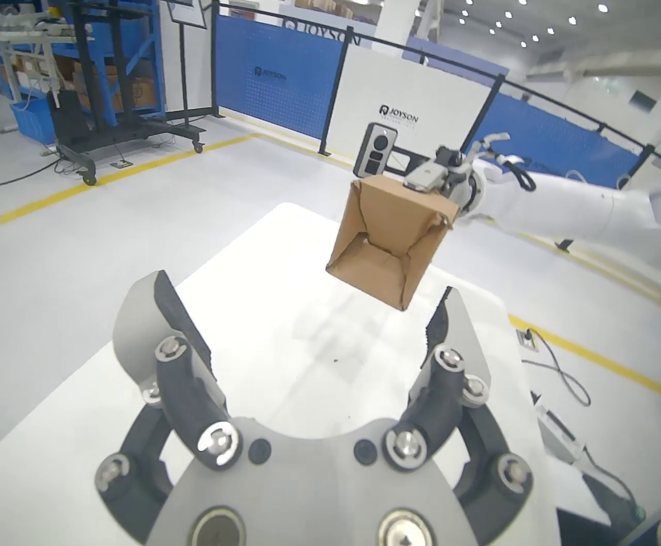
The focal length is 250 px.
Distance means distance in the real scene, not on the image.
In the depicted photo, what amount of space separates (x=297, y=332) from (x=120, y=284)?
3.470ft

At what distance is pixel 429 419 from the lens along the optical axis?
0.063 metres

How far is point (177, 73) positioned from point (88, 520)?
3336 millimetres

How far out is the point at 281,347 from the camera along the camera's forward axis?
342 millimetres

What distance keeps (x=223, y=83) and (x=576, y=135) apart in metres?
3.583

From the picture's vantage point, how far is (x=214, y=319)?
34.7cm

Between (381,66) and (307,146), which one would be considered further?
(307,146)

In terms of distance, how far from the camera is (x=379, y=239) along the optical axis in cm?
20.8

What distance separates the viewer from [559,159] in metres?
2.069

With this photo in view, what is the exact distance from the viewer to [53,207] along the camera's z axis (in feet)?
4.156

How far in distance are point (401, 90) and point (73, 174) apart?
8.909ft

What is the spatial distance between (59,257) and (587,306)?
3.417 m

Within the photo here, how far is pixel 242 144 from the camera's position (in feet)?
8.257

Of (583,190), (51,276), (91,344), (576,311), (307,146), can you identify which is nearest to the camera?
(583,190)

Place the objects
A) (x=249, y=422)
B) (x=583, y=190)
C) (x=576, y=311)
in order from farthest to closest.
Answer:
1. (x=576, y=311)
2. (x=583, y=190)
3. (x=249, y=422)

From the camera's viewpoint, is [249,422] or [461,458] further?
[461,458]

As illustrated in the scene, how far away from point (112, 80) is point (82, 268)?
1.848 metres

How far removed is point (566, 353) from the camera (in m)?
1.380

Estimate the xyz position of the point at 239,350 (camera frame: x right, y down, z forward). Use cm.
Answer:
(-10.0, 9.5, 32.2)

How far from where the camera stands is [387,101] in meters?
2.310

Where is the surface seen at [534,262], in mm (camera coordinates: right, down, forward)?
(1960, -136, 2128)

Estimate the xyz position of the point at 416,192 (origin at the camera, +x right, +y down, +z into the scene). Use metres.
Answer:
(0.080, -0.068, 0.195)

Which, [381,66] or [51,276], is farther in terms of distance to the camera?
[381,66]
